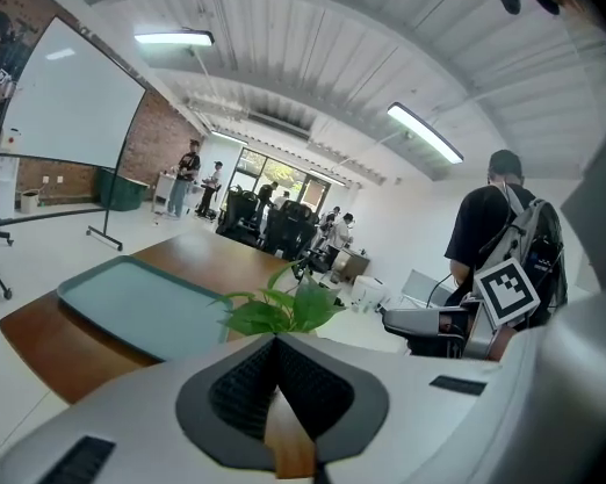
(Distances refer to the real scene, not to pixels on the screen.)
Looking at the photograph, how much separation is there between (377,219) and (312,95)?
317.4 centimetres

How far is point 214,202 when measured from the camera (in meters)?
4.225

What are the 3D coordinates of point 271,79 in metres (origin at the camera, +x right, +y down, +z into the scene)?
(-0.418, -2.623, 2.188)

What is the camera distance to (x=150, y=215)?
8.670 ft

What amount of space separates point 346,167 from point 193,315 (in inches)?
190.58

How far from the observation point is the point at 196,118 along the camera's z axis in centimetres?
365.0

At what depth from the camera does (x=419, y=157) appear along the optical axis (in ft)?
9.607

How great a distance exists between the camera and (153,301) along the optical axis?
0.293 meters

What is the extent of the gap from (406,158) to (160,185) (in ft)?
18.052

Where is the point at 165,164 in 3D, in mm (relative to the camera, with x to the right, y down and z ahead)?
(-3445, -2033, 3434)

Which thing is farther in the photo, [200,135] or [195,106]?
[200,135]

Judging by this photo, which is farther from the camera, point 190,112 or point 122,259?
point 190,112

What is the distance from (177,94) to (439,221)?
19.557 feet

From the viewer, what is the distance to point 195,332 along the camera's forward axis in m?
0.287

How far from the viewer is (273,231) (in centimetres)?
175.8

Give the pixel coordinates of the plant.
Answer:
[282, 309]

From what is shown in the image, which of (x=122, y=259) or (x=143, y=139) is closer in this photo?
(x=122, y=259)

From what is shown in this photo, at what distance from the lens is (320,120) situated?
3.074 metres
